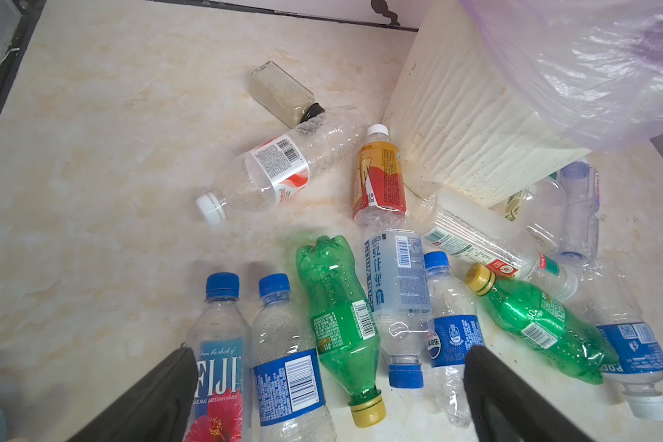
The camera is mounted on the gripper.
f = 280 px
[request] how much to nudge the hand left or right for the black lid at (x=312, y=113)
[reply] 1.9 centimeters left
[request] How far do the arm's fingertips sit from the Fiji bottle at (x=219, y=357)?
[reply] 16.9 centimeters
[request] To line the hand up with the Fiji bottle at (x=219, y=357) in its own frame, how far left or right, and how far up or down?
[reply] 8.5 centimeters left and 11.6 centimeters down
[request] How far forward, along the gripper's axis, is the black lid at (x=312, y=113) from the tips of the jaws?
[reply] 33.1 centimeters
